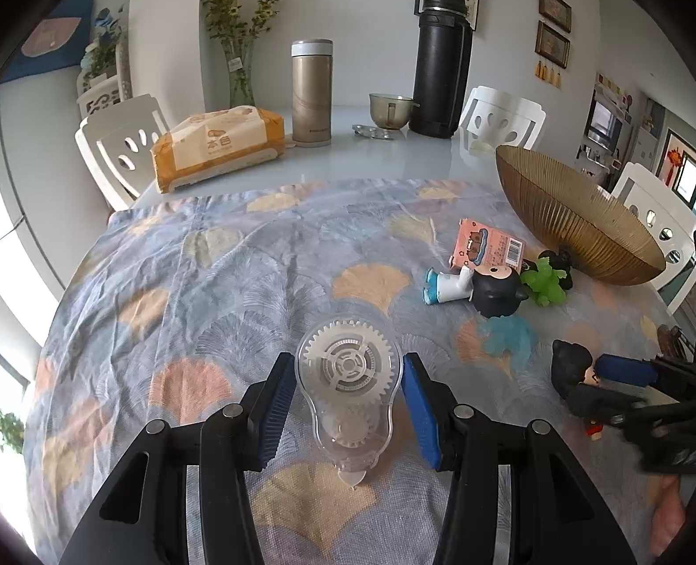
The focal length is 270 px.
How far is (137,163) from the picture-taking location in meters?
0.43

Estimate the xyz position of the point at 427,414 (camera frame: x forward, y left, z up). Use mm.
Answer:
(77, -26, -42)

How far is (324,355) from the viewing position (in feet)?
0.37

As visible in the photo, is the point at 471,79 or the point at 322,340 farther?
the point at 471,79

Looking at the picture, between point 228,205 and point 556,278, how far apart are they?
1.064ft

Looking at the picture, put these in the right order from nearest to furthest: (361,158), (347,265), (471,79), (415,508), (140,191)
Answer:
(415,508) < (347,265) < (361,158) < (140,191) < (471,79)

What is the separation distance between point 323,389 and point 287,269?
4.33 inches

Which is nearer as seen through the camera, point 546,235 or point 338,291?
point 338,291

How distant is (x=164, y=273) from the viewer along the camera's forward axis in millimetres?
187

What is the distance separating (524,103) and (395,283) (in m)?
0.81

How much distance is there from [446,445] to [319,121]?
468 mm

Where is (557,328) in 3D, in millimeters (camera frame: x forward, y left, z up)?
(168, -167, -35)

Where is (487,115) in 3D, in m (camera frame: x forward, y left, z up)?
(0.708, -0.475, 0.571)

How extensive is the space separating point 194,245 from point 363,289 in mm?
154

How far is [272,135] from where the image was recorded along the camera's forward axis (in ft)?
1.10

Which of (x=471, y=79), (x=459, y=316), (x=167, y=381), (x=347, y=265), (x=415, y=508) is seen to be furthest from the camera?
(x=471, y=79)

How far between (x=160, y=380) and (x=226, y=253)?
4.57 inches

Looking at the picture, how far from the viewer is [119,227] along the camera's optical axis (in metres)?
0.24

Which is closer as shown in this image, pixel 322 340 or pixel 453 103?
pixel 322 340

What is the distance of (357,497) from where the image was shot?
0.311 ft

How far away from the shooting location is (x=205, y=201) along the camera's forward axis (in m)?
0.27

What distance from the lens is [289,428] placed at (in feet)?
0.39

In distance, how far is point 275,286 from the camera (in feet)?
0.60
